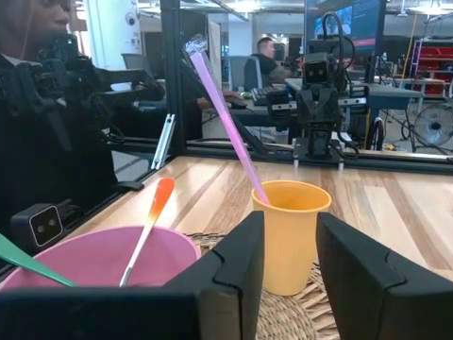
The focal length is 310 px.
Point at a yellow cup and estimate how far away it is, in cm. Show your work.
Pixel: (297, 198)
Edge pixels: (291, 181), (291, 295)
Span in pixels = 295 - 181 = 114 px
Actual span ≈ 11.8 cm
Distance from the camera = focal length * actual span / span in pixels = 310 * 11.8 / 114 = 32.1 cm
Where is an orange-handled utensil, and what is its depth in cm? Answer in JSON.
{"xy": [165, 185], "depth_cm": 33.3}
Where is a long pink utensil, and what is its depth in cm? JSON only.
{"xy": [199, 58], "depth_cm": 19.1}
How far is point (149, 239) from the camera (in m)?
0.300
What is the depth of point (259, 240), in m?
0.084
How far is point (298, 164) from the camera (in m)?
0.727
